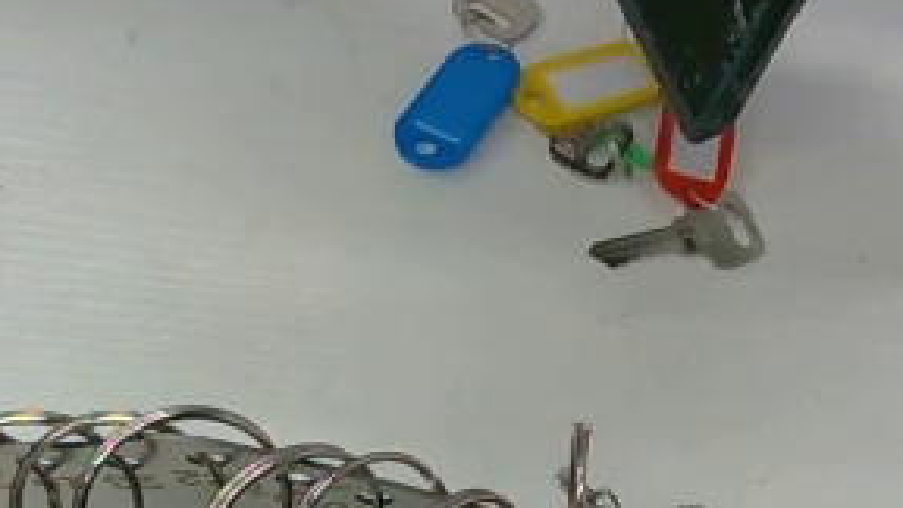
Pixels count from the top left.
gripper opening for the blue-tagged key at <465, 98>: 2.1 cm
